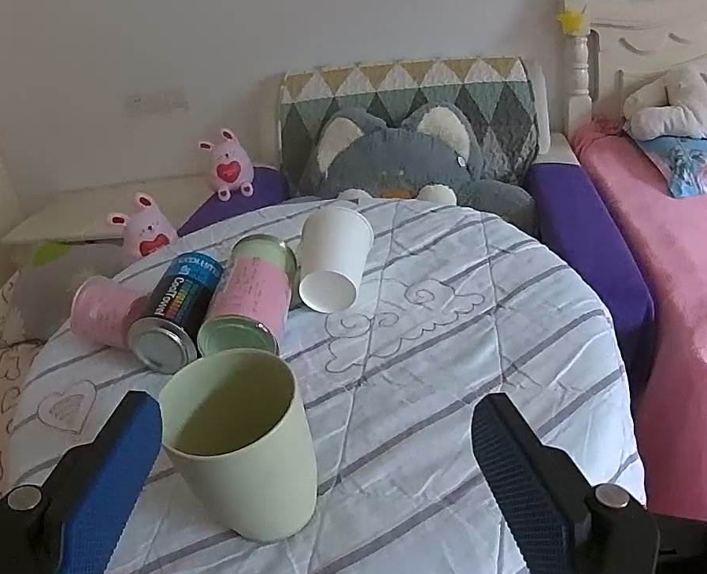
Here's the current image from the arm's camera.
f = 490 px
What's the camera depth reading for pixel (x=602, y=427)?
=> ~302 millimetres
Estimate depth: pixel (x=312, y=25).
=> ~1238 millimetres
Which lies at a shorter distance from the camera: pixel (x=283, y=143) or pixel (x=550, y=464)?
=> Pixel (x=550, y=464)
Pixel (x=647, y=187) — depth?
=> ~896 millimetres
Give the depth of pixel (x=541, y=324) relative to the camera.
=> ~394 millimetres
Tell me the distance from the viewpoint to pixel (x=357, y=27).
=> ~1219 millimetres
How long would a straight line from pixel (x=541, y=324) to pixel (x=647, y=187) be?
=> ~733 millimetres
